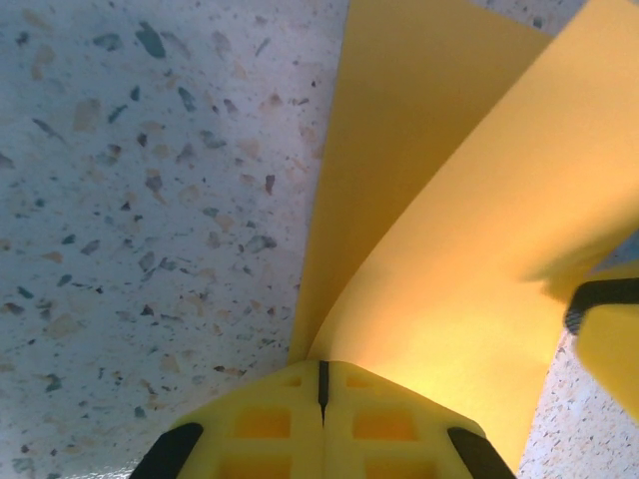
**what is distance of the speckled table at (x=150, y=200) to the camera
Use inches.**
2.6

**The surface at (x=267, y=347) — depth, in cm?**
8.5

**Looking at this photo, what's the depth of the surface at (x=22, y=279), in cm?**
6.2

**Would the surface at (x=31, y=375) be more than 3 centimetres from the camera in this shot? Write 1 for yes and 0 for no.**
1

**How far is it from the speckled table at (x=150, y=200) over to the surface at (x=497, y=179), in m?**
0.078

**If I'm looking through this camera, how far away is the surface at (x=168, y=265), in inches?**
2.8

